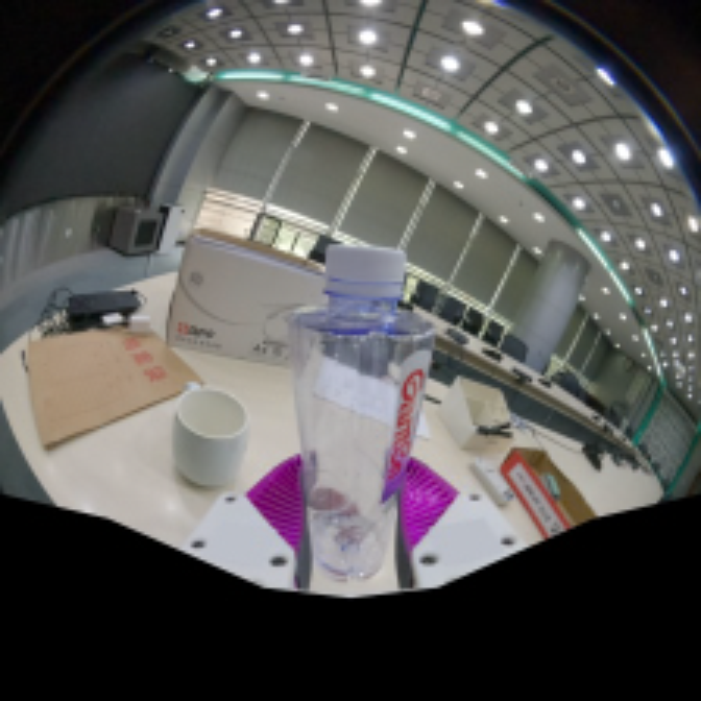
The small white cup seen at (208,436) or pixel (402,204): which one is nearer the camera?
The small white cup seen at (208,436)
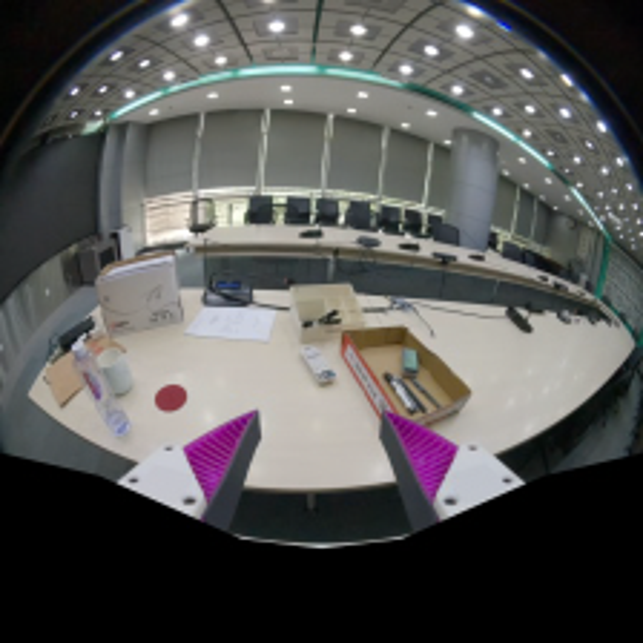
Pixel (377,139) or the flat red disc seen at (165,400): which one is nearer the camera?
The flat red disc seen at (165,400)
